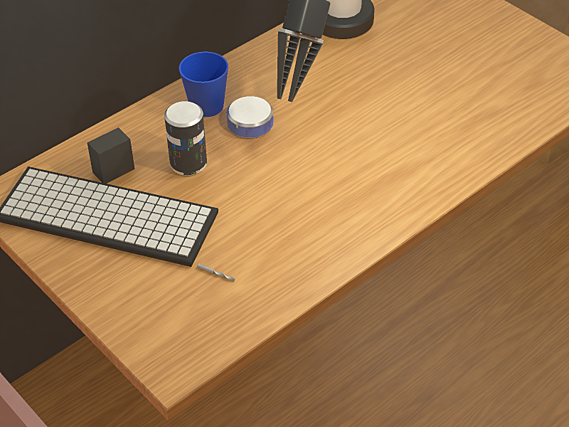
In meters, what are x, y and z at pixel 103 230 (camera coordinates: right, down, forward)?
(-0.302, 0.029, 1.878)

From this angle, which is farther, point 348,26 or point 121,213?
point 348,26

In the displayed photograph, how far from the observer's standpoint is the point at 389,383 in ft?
9.184

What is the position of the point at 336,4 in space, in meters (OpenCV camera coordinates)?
(0.102, -0.413, 2.233)

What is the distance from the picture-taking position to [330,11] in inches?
88.69

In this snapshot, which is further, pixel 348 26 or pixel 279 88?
pixel 348 26

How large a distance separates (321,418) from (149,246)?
103.3 cm

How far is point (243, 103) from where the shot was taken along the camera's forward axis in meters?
2.073

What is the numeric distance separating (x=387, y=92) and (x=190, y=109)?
1.379ft

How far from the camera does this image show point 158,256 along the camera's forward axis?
184.7 centimetres

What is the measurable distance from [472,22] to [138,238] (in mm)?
872

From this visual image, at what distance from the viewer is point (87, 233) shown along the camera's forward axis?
1.878 meters

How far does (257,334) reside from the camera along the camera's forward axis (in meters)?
1.745

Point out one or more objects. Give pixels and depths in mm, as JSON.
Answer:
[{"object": "box", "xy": [111, 155], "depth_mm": 1947}]

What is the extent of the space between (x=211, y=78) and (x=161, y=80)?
489mm

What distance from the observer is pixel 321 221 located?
1910 mm

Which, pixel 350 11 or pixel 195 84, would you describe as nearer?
pixel 195 84

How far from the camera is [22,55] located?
7.420 feet
